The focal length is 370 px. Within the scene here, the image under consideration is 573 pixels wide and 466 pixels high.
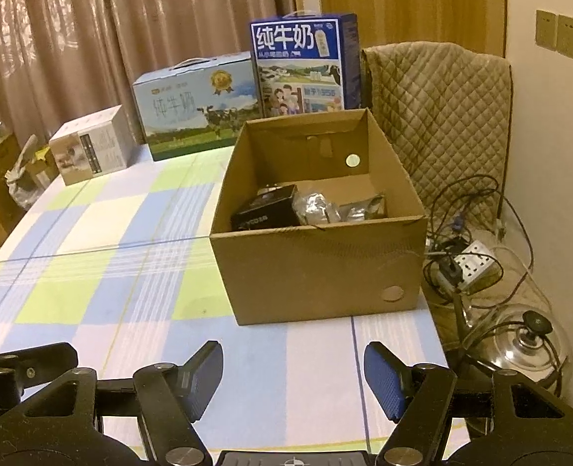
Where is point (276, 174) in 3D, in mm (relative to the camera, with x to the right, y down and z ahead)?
(-18, -107, 685)

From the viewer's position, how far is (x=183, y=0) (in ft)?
4.748

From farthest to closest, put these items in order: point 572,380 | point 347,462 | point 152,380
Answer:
1. point 572,380
2. point 152,380
3. point 347,462

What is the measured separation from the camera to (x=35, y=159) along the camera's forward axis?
123.4cm

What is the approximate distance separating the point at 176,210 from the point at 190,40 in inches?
50.50

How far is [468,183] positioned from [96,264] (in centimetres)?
94.5

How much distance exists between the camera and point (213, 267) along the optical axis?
528mm

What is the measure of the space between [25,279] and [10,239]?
0.682 ft

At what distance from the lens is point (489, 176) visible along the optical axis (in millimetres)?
956

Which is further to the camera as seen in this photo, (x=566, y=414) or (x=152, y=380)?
(x=152, y=380)

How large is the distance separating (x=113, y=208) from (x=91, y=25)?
1.335 metres

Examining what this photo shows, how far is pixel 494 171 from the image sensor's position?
946mm

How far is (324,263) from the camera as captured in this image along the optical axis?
37.1 centimetres

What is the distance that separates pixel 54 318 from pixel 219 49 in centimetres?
148.6

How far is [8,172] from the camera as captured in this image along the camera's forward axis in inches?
46.58

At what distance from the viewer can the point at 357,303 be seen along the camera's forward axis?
404 mm

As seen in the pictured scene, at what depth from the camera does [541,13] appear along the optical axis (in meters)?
0.613

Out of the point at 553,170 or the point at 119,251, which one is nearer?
the point at 119,251

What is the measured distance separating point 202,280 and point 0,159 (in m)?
1.355

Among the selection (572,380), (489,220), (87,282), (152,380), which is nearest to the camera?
(152,380)

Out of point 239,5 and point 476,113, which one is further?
point 239,5

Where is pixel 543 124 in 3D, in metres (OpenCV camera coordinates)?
(0.626, -0.278, 0.731)

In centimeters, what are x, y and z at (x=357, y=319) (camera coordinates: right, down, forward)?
(8.2, 9.8, 41.6)
